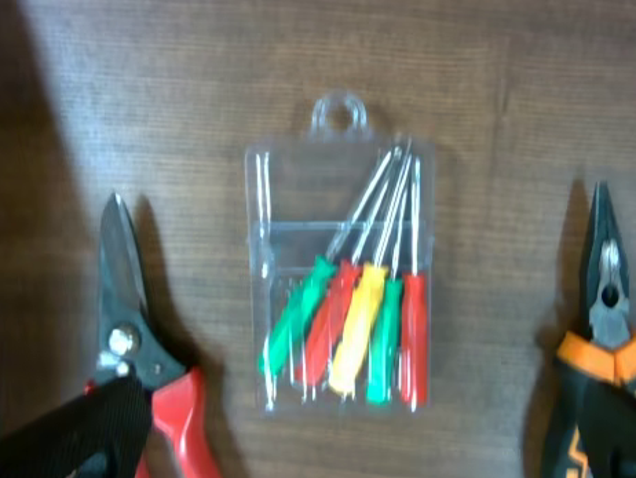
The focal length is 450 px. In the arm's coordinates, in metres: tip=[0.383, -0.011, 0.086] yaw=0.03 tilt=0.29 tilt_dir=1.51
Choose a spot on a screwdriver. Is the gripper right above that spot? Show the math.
Screwdriver: at (371, 289)
Where the gripper would land: (360, 293)
Error right in the picture ≈ 0.005 m
Error up in the picture ≈ 0.002 m
Picture right, in the arm's axes = (cos(yaw), sin(yaw)) = (cos(0.03), sin(0.03)) = (1.000, 0.030)
Picture up, in the arm's axes = (-sin(yaw), cos(yaw)) = (-0.030, 1.000)
Move = error right × picture right + error up × picture up = 0.005 × (1.000, 0.030) + 0.002 × (-0.030, 1.000) = (0.005, 0.002) m
New position = tip + move = (0.383, -0.011) + (0.005, 0.002) = (0.388, -0.009) m
Length of the move = √(0.005² + 0.002²) = 0.005 m
Lined up (within 0.02 m)? 0.005 < 0.02, so yes
